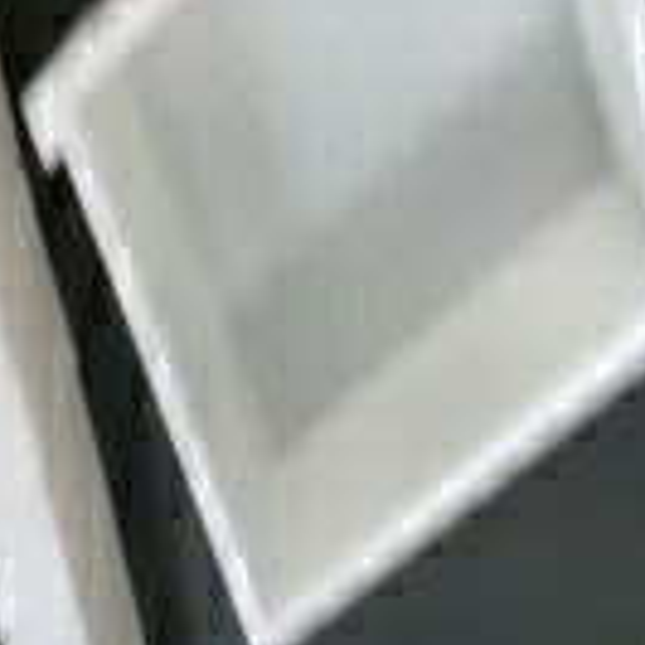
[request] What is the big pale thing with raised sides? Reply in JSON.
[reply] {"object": "open box or tray"}
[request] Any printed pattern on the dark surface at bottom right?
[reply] No, it looks plain, with no printed pattern.
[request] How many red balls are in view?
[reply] There are no red balls in view.
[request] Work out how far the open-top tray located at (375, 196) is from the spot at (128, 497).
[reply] ~8.4 cm
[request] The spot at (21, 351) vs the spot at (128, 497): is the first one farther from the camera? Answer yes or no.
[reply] no
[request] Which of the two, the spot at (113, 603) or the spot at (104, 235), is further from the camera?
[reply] the spot at (113, 603)
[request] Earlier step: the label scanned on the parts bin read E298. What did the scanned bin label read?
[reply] The scanned bin label read E298.
